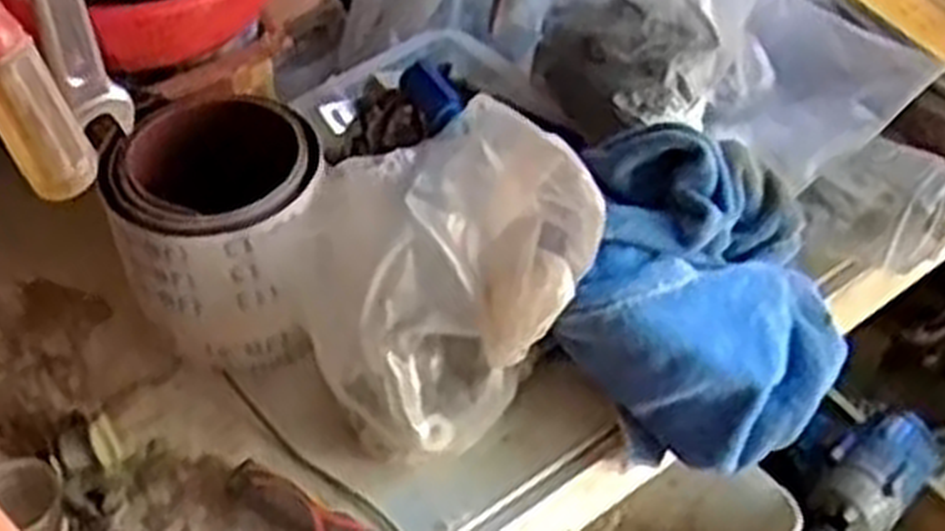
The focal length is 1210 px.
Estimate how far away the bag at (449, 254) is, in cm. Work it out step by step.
Opposite edges: (549, 132), (365, 445)
Real span ≈ 16.7 cm
Span in pixels = √((549 - 365)² + (445 - 132)²) = 363 px
Distance from the camera = focal length · real span / span in pixels = 1210 · 16.7 / 363 = 55.7 cm
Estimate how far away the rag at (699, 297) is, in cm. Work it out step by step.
Opposite edges: (697, 130), (697, 468)
Real span ≈ 16.1 cm
Span in pixels = 468 - 130 = 338 px
Distance from the camera = focal length · real span / span in pixels = 1210 · 16.1 / 338 = 57.6 cm
